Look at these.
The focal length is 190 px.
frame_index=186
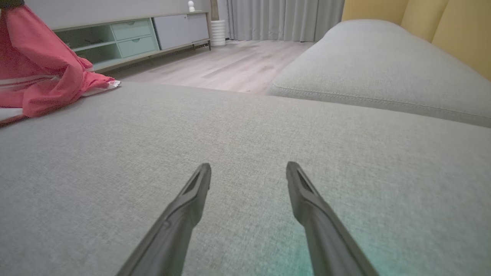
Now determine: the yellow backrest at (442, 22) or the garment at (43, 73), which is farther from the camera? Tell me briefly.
The yellow backrest, it's more distant.
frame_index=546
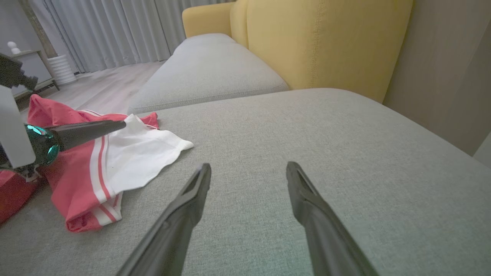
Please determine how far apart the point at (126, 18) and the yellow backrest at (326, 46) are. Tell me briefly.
Just about 3683 millimeters.
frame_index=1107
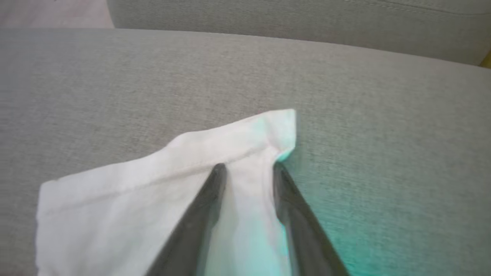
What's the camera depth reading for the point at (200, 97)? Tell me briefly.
It's 119 millimeters away.
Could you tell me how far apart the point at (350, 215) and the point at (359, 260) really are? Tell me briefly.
Best guess: 19 millimeters.
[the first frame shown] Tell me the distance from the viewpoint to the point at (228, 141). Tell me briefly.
The camera is 193 millimeters from the point at (228, 141).
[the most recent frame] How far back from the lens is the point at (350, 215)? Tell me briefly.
Roughly 85 millimeters from the viewpoint.
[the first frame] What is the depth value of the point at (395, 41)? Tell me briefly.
Approximately 737 millimeters.
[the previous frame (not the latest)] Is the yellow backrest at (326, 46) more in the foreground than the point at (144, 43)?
Yes.
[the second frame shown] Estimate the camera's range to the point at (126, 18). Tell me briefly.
I'd say 2897 millimeters.
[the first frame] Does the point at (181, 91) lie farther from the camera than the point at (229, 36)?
No.
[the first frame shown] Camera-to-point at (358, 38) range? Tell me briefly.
Around 825 millimeters.
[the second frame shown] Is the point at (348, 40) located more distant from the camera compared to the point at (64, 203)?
Yes.
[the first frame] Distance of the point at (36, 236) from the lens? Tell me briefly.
Close to 125 millimeters.
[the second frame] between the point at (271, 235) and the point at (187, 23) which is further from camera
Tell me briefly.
The point at (187, 23) is the more distant one.
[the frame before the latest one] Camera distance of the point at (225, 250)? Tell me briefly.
About 165 millimeters.
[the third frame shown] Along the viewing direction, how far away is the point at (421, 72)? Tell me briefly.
123 millimeters or so.
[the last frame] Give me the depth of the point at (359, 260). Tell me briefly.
About 80 millimeters.
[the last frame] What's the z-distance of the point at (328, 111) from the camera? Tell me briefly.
109 millimeters.
